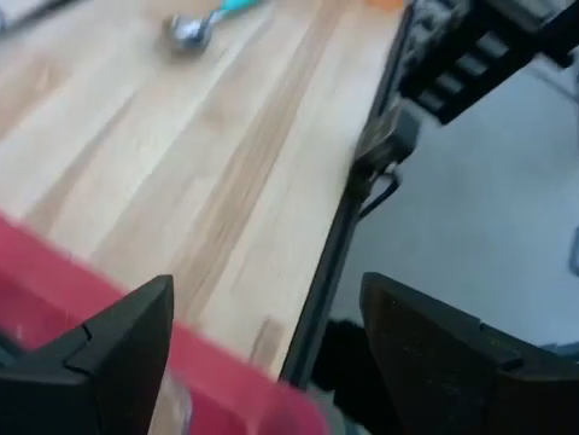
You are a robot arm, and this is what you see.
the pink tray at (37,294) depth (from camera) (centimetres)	22
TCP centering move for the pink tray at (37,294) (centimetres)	left: 12, down: 6
